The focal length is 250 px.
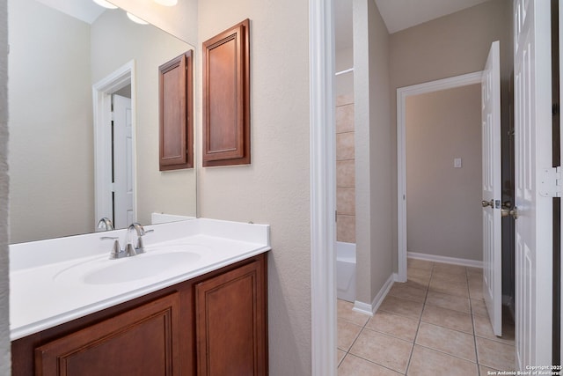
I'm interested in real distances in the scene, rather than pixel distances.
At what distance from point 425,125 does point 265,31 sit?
2911mm

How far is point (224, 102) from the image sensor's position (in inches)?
56.1

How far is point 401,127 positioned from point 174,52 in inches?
86.8

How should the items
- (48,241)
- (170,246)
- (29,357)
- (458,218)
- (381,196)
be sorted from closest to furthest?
(29,357) < (48,241) < (170,246) < (381,196) < (458,218)

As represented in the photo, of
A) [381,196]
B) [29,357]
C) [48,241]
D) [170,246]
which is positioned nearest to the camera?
[29,357]

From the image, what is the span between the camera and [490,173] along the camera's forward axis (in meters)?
1.82

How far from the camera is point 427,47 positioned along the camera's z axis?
2547mm

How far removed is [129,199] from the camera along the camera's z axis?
1304 mm

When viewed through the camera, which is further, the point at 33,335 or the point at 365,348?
the point at 365,348

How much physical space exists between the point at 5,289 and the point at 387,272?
2.73 m

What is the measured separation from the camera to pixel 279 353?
126 centimetres

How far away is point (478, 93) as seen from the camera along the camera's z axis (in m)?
3.06

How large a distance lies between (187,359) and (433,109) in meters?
3.74

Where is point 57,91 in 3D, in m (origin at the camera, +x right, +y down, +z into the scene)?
(-0.93, -0.40, 1.06)

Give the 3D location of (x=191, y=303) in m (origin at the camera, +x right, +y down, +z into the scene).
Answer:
(-0.34, 0.44, 0.96)

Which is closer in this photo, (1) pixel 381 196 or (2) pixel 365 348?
(2) pixel 365 348

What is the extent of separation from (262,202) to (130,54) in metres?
1.03

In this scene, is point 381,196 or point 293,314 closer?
point 293,314

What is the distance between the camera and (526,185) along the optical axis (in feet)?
3.39

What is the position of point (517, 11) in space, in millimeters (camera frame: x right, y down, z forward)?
(1144, -857, 1230)

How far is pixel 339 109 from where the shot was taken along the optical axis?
294 cm

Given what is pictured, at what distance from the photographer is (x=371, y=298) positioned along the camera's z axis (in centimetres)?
206

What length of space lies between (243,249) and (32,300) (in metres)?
0.72
